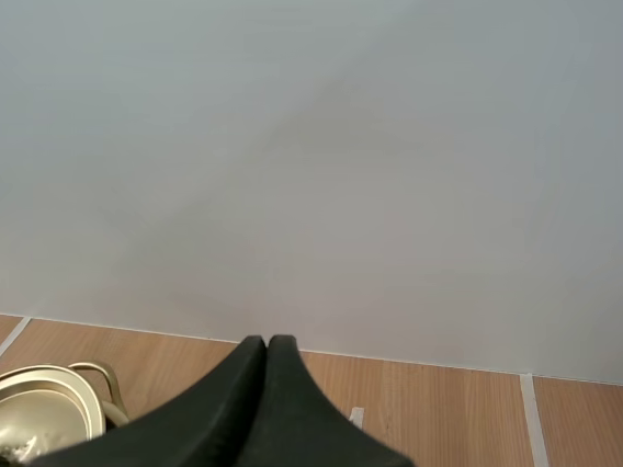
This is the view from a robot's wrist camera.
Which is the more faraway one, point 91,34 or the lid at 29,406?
The lid at 29,406 lies farther out.

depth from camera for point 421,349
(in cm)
That's 43 cm.

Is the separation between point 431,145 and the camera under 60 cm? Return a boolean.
True

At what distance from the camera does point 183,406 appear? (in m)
The camera is 0.07 m from point 183,406.

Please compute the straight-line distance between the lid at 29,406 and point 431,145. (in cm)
About 38 cm apart.

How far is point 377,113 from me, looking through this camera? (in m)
Looks like 0.28 m.

